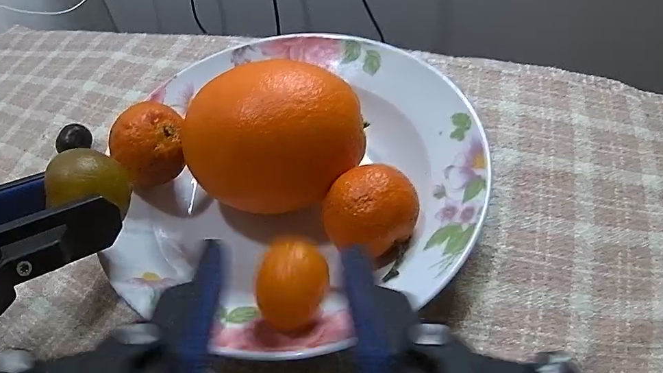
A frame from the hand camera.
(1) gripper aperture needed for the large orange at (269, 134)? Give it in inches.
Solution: 2.9 in
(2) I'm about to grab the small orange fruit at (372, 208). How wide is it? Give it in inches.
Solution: 1.4 in
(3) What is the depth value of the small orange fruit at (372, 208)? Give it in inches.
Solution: 5.6 in
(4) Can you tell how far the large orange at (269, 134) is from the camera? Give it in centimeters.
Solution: 15.2 cm
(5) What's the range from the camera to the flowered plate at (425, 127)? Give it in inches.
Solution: 7.5 in
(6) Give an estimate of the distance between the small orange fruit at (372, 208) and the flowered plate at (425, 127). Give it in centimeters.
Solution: 6.6 cm
